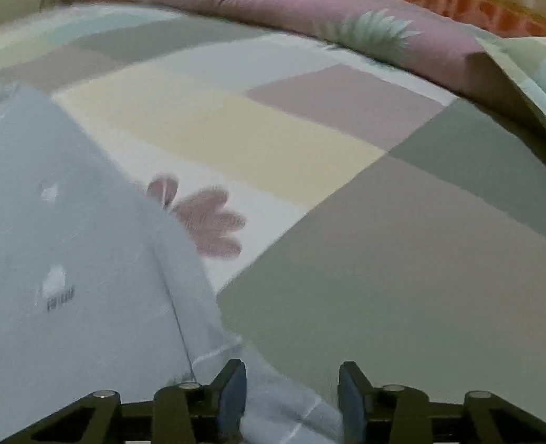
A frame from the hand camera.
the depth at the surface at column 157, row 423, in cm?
7.4 cm.
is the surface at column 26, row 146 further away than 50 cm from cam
No.
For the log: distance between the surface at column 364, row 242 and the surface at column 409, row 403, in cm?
16.4 cm.
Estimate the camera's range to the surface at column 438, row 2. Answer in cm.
173.8 cm.
